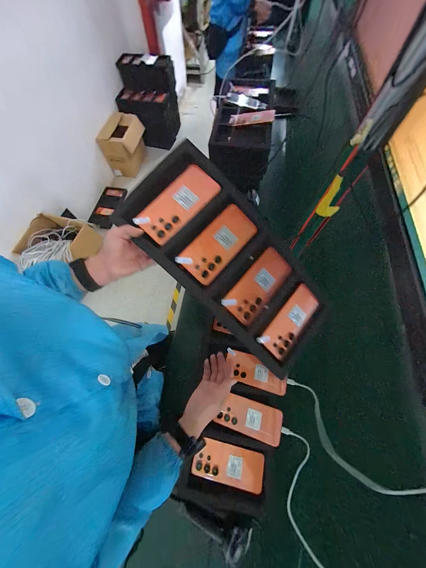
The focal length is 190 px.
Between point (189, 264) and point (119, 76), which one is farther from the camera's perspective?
point (119, 76)

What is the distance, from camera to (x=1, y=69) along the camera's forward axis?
104.9 centimetres

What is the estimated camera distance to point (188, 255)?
0.36m

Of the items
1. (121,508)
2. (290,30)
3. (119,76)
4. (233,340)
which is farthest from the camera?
(119,76)

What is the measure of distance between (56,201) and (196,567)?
215.5cm

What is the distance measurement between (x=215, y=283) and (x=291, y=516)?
0.46m

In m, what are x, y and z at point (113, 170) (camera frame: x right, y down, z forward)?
(-0.959, -1.092, 1.806)

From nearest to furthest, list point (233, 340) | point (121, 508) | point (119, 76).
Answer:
1. point (121, 508)
2. point (233, 340)
3. point (119, 76)

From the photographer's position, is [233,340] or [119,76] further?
[119,76]

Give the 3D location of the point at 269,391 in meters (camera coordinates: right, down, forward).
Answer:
(0.152, 0.288, 0.500)

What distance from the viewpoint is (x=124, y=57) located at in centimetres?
170.9

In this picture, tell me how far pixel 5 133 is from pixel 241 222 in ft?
5.91

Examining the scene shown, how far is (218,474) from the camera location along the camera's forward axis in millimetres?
450

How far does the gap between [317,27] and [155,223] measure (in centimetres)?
121.1

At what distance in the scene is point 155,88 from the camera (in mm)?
1795

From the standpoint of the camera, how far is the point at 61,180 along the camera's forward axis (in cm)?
145.6

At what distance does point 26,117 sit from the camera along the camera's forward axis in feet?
3.90

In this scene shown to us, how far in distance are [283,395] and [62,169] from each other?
1994 millimetres

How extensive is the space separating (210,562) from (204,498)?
0.18 metres

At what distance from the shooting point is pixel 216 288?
37.9 centimetres

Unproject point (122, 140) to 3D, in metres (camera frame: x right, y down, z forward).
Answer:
(-0.832, -1.316, 1.712)

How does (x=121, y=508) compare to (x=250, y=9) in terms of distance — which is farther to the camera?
(x=250, y=9)

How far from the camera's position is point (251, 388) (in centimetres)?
51.3
